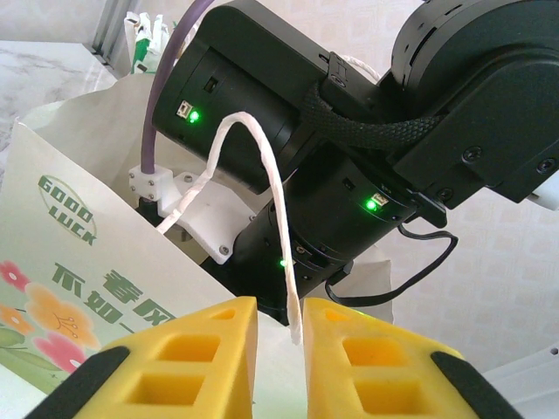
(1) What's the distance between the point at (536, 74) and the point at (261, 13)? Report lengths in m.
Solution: 0.096
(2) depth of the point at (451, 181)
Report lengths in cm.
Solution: 12.6
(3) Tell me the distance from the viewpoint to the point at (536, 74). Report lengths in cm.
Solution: 9.6
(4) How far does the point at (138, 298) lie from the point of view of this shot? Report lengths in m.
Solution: 0.173
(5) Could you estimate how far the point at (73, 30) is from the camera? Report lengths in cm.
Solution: 62.6
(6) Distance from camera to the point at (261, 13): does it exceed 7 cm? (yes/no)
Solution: yes
